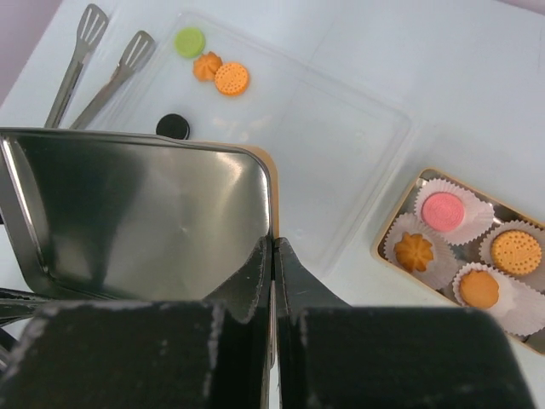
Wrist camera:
Question: Reading the scene left to right like a line of text, which comes first, the plain orange cookie seen at (232, 80) or the pink cookie seen at (444, 212)?
Answer: the plain orange cookie

Question: Ignoring the half of the frame that the round orange cookie seen at (515, 250) is in, which half remains to look at, left or right?
Answer: left

Question: If the arm was aimed at the round orange cookie seen at (515, 250) but stopped at the plain orange cookie seen at (232, 80), on which side of its target did it miss, right or left?
Answer: left

Question: To tow the pink cookie seen at (444, 212) toward the nearer side edge of the picture, do you pull it right?
Answer: yes

